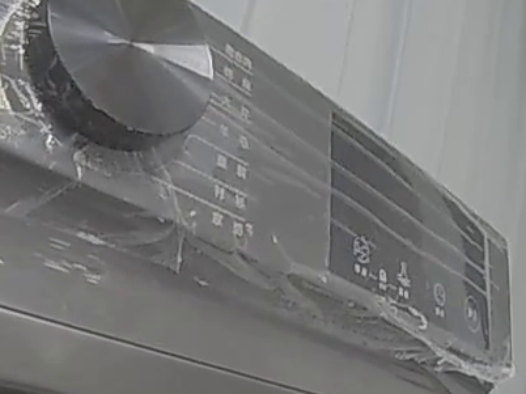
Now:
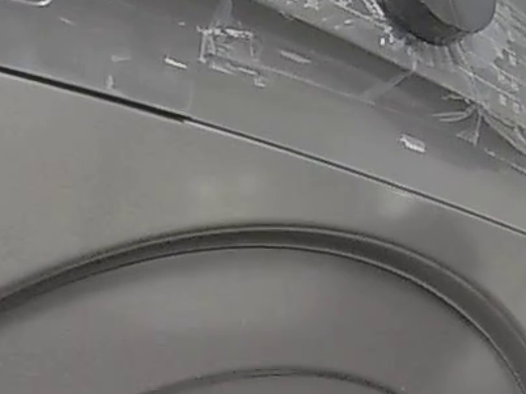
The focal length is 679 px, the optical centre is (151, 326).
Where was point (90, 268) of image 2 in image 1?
out of view
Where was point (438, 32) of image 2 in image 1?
[119, 133]
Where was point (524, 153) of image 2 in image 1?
[250, 282]
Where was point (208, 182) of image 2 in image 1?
out of view
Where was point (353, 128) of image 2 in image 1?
out of view
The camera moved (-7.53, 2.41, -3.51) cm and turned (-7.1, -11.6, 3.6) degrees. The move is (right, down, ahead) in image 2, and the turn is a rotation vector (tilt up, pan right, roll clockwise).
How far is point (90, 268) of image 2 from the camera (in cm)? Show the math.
Match in image 1: out of view, so can't triangulate
Depth ≈ 19.0 cm
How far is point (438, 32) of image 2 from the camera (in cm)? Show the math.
Match in image 1: (119, 133)
Lens distortion: too large to triangulate
Depth ≈ 20.9 cm
